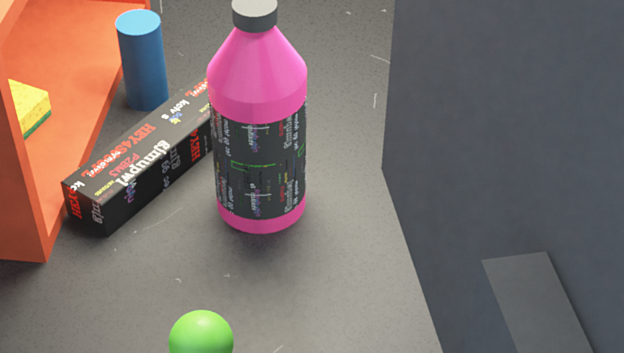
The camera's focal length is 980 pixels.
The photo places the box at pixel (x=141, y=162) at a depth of 752 mm.
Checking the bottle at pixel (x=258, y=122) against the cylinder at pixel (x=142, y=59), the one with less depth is the bottle.
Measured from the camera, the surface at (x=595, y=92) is 309 mm away.
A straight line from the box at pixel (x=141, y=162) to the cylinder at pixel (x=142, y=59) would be 106 mm long.
